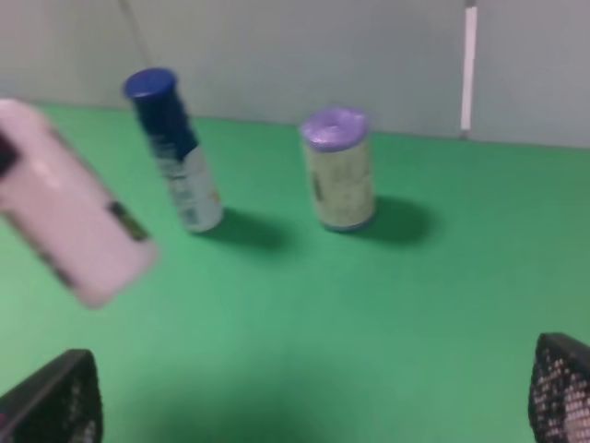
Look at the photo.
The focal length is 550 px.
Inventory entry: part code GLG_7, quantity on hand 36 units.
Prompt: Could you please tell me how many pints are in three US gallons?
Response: There are 24 US pints in three US gallons.

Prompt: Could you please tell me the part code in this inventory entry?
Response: The part code is GLG_7.

Prompt: Is it the case that the purple-lidded beige can @ (338, 166) lies farther from the camera than the spot at pixel (89, 53)? Return a boolean.
Response: False

Prompt: How far does the blue-capped bottle @ (171, 149) sit from the spot at pixel (526, 143)? Measure in inches.
Response: Around 15.0 in

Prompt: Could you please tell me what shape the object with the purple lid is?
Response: A short, upright cylinder

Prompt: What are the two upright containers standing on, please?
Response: A green surface

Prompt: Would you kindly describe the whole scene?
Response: A slim container with a dark blue top and a short beige container with a purple lid stand on a green surface in front of a pale grey wall. A blurry, pale pinkish object juts in from the left, close to the camera. Dark, textured gripper fingertips show at the two lower corners.

